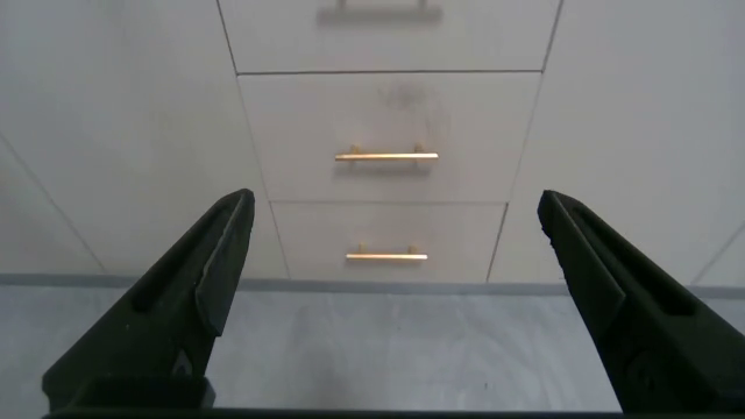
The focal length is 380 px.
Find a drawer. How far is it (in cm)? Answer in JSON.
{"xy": [293, 35], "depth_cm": 48.0}
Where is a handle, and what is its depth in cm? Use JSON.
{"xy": [412, 256], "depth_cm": 76.9}
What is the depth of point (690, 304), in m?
0.076
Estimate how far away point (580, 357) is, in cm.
80.3
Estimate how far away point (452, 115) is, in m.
0.559
